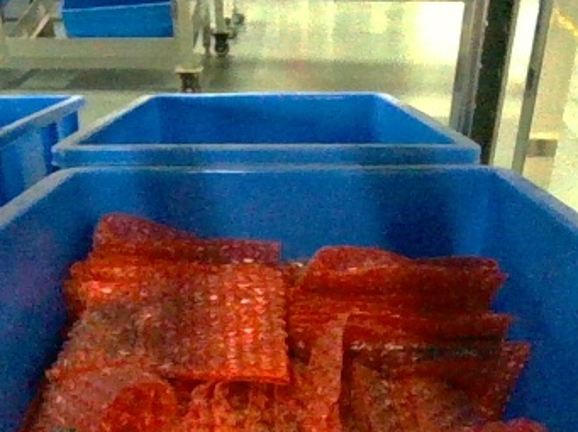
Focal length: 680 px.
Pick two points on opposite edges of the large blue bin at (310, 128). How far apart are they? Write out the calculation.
Actual size: about 34.7 cm
Edge pixels: (85, 131), (446, 127)
Size in the image = sqrt((446 - 85)^2 + (131 - 127)^2) = 361 px
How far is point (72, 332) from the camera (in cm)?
42.6
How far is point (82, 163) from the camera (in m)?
0.542
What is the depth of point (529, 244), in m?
0.440
